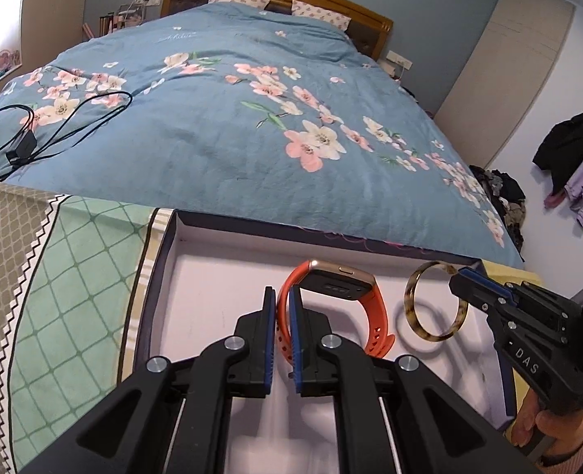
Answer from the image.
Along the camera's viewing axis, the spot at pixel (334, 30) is 1.25 m out.
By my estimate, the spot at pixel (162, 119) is 0.30 m from the camera.
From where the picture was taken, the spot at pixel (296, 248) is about 0.17 m away.
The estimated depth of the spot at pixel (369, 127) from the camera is 0.66 m.
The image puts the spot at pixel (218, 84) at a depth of 0.39 m.
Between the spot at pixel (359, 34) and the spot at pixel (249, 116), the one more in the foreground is the spot at pixel (249, 116).
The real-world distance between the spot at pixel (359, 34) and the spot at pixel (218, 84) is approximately 1.75 m.
